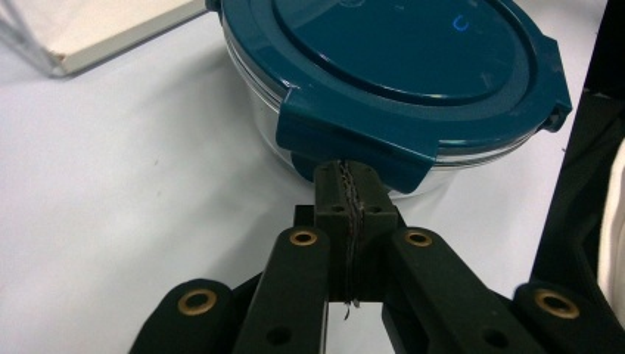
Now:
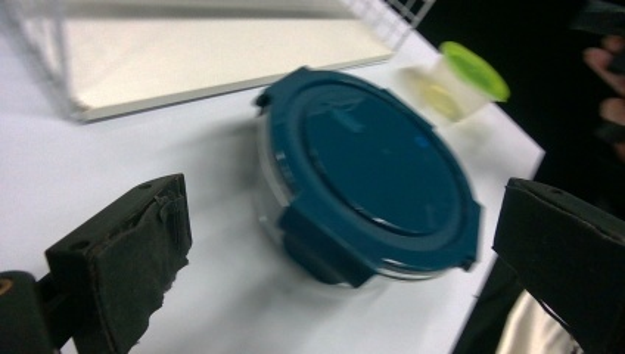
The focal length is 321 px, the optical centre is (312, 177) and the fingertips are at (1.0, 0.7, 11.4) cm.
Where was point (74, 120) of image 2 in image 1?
[59, 77]
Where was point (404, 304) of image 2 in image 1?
[475, 201]
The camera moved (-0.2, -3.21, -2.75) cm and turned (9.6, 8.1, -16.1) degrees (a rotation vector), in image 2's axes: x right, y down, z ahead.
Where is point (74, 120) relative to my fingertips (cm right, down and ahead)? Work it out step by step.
Match in image 1: (59, 77)
Lens distortion: small
Corrected for the turn = (59, 77) rotated by (-9.6, -8.1, 16.1) degrees = (30, 49)
Shift in y = 49 − 120 = -71 px
Pixels from centre = 49 − 177 = -128 px
Depth = (focal length × move down − pixels from centre × move ahead) ÷ shift = (321 × (-3.21) − (-128) × (-2.75)) ÷ (-71) = (-1030.41 − 352) ÷ (-71) = -1382.41 ÷ (-71) = 19.5 cm
Right of the camera ≈ -14.7 cm
Down from the camera ≈ -3.5 cm
Offset = (right, down, depth) − fingertips = (-14.7, -3.5, 19.5) − (1.0, 0.7, 11.4) = (-15.7, -4.2, 8.1) cm
Between the fingers? no
